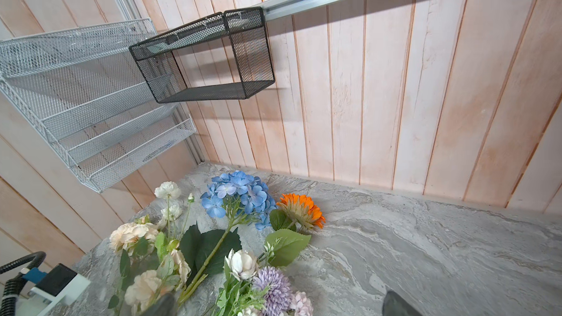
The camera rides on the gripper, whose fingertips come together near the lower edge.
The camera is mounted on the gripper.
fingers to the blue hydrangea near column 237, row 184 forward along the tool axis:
32.2 cm
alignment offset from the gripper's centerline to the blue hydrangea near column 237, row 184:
7.8 cm left and 10.5 cm down
